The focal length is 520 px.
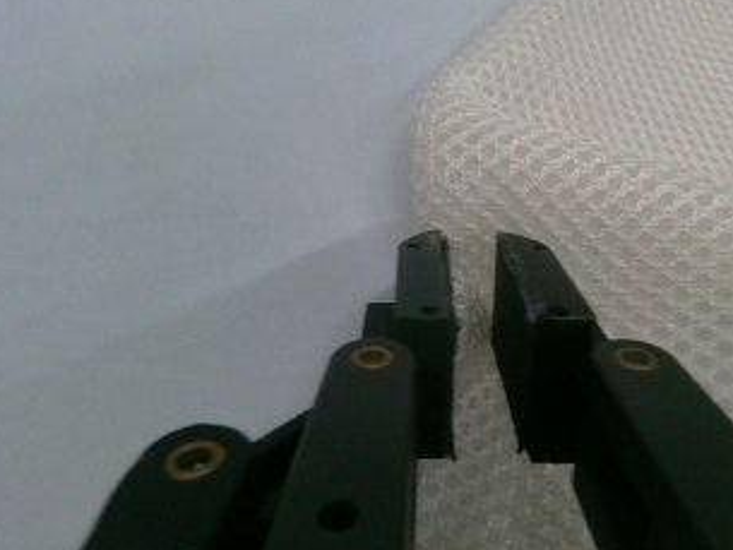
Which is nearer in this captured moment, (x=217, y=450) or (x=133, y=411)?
(x=217, y=450)

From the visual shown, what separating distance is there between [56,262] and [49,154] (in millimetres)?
27

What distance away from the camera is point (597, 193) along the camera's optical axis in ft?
0.402

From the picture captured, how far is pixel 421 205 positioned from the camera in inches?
4.99

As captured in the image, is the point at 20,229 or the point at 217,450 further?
the point at 20,229

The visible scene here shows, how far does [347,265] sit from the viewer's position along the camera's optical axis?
0.126 m

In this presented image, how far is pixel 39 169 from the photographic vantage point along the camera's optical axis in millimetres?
125

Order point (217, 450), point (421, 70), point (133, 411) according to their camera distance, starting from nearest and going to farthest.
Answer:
point (217, 450) → point (133, 411) → point (421, 70)

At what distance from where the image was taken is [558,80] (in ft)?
0.531

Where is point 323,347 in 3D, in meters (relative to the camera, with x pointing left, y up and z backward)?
(0.009, -0.016, -0.119)

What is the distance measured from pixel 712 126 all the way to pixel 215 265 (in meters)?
0.169

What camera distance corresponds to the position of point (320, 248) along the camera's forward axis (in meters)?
0.126

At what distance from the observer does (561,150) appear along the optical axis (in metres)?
0.127

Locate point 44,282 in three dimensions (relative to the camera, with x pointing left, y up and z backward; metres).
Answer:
(0.068, -0.001, -0.117)

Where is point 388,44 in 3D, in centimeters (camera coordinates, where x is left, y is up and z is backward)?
(-0.7, 6.8, -15.2)

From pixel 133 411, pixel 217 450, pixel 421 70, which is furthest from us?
pixel 421 70

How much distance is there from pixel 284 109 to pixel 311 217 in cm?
3.2

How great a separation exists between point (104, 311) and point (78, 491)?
0.036 metres

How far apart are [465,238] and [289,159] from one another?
0.049m

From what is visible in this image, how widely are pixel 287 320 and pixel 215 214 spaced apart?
0.031 meters

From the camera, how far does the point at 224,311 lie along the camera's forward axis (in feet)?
0.387

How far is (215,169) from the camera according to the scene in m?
0.130
